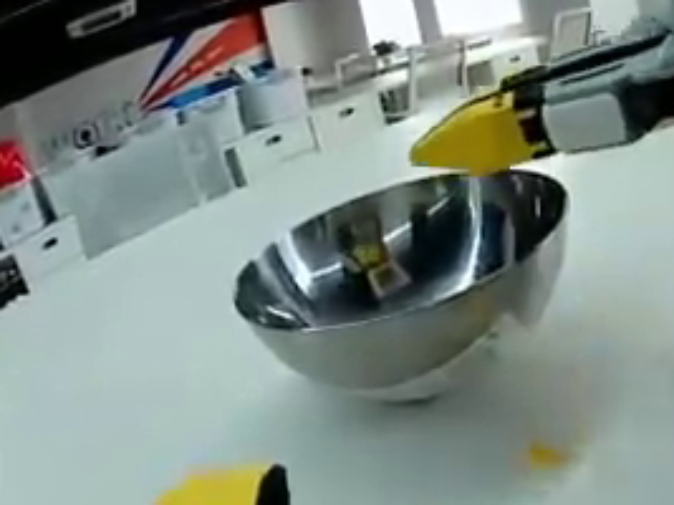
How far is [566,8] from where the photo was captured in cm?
376.9

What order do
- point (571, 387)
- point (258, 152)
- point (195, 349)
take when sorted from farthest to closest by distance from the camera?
1. point (258, 152)
2. point (195, 349)
3. point (571, 387)

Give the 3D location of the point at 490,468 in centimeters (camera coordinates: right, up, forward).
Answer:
(6.7, -10.5, 23.5)

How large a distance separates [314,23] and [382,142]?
20.363 feet

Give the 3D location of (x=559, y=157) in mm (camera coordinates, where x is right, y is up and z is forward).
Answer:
(286, 124, 644)

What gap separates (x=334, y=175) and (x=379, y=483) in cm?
77.4

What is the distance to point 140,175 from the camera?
1.438 m

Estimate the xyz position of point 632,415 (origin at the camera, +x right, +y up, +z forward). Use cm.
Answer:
(13.8, -8.3, 22.3)

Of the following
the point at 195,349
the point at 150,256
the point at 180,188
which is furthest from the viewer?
the point at 180,188

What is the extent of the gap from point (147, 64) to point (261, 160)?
6.071 metres

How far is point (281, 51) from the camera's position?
7020 millimetres

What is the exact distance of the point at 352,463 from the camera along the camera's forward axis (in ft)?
0.912

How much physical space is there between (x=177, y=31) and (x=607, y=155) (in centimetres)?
756.0

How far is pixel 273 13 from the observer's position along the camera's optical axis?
6.859m

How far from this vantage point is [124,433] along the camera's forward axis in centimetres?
39.1

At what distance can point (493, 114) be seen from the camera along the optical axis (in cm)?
20.2

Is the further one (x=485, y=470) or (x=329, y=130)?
(x=329, y=130)

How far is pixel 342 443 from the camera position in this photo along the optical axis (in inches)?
11.69

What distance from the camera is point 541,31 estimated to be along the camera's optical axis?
4121 millimetres

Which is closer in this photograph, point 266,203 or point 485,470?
point 485,470

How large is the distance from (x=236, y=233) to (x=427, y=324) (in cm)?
64.6

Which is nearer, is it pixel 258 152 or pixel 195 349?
pixel 195 349

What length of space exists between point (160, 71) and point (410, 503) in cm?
816.3
